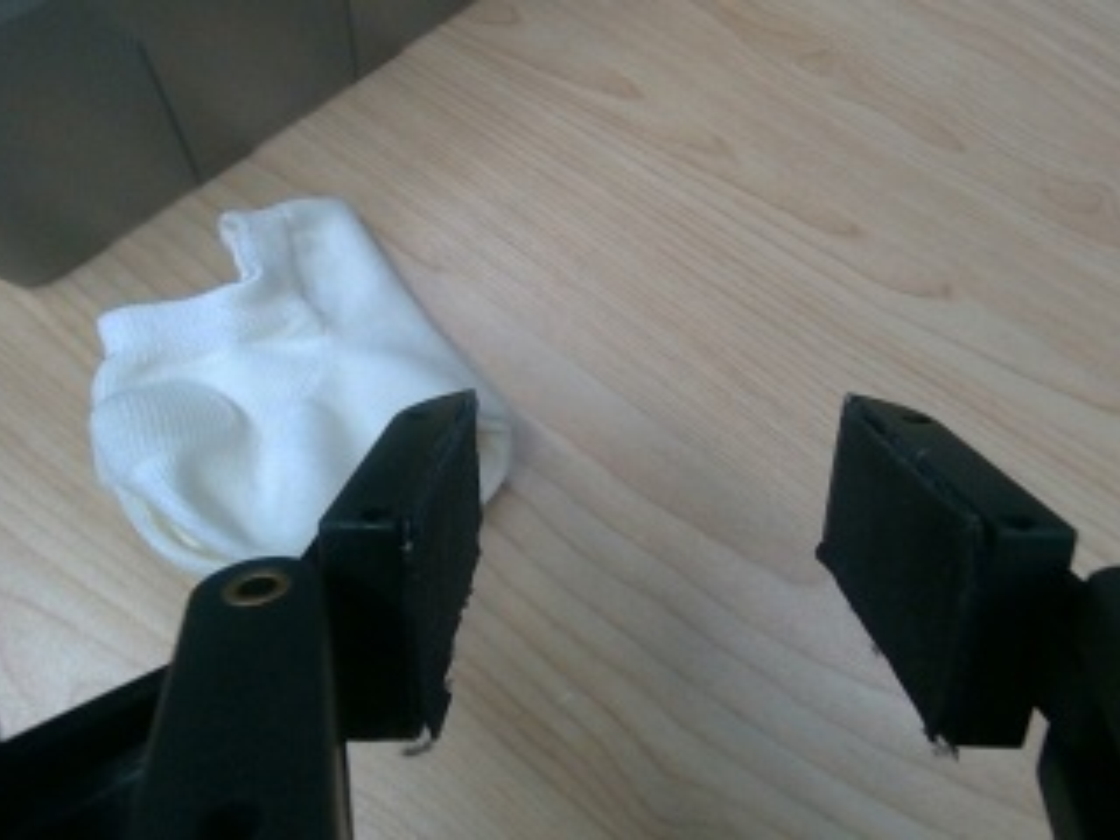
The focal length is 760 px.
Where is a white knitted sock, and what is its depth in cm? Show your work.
Position in the image: (257, 376)
Endpoints: (137, 529), (418, 308)
Apparent span = √((418 - 137)² + (529 - 308)²) = 357 px
Actual span ≈ 7.9 cm
Distance = focal length × actual span / apparent span = 760 × 7.9 / 357 = 16.8 cm
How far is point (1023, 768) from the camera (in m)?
0.18
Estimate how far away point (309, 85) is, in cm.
22.4
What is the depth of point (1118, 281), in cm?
24.7
